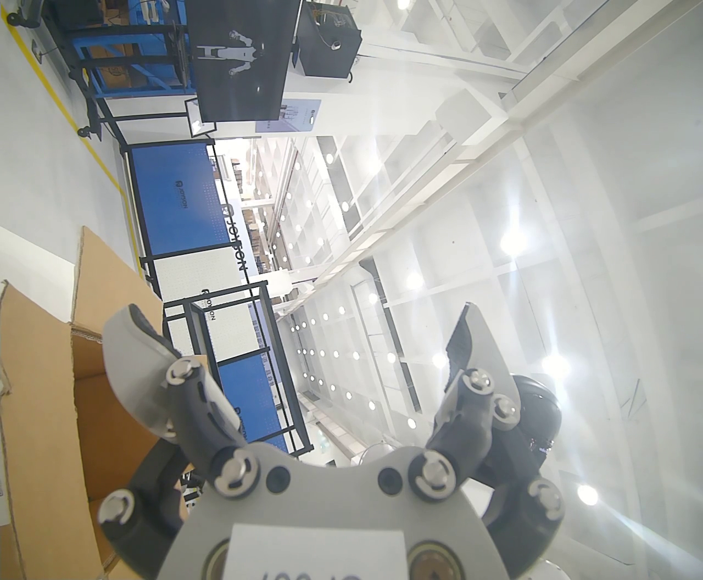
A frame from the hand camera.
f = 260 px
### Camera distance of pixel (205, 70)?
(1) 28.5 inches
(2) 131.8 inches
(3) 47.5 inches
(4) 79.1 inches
4

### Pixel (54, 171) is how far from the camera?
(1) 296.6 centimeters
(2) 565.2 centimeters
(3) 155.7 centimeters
3

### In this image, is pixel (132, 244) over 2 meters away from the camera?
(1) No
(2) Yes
2

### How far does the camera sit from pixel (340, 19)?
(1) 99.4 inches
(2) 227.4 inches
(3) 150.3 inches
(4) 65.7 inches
1

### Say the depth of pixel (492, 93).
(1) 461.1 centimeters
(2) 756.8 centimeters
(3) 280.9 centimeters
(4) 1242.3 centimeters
3

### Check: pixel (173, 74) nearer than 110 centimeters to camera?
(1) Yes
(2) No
2

